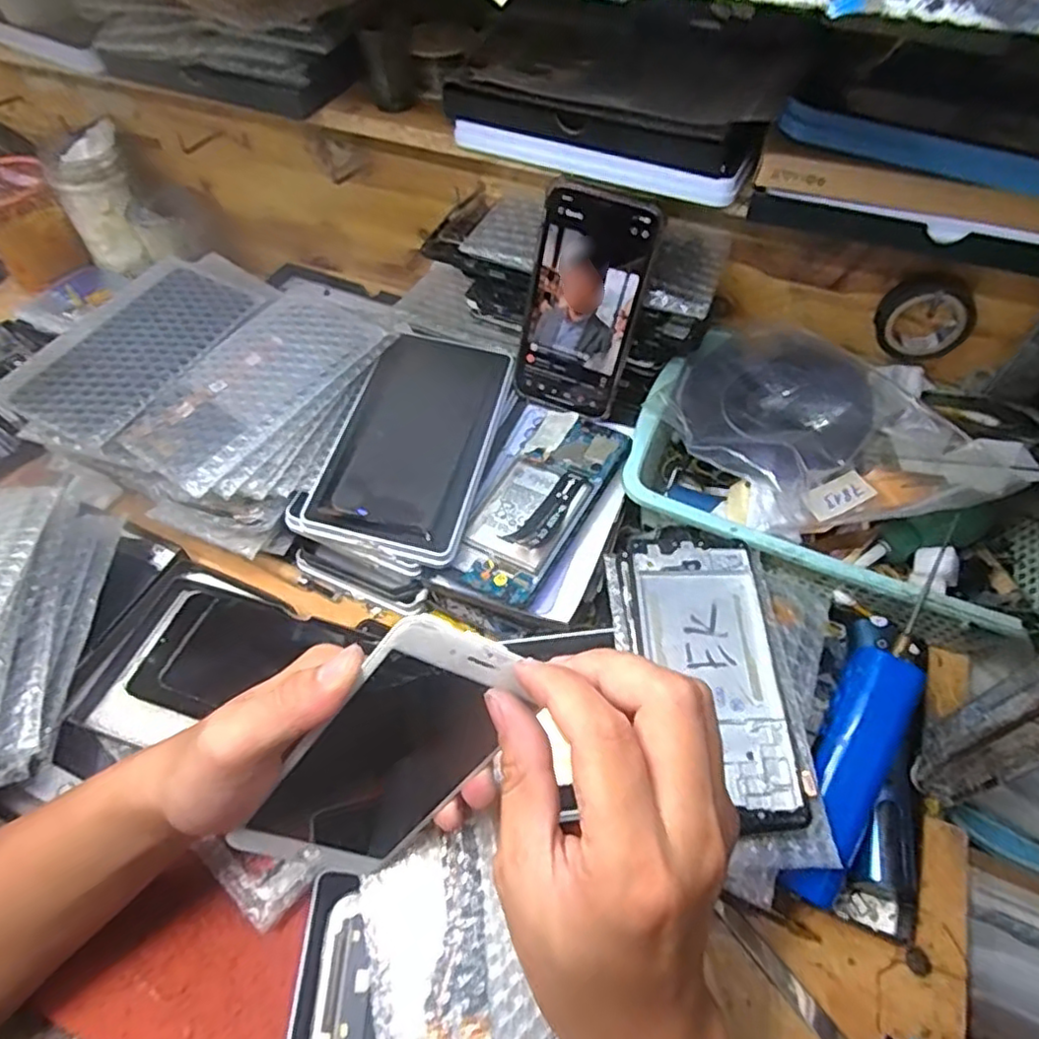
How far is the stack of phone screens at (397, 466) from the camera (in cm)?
46.1
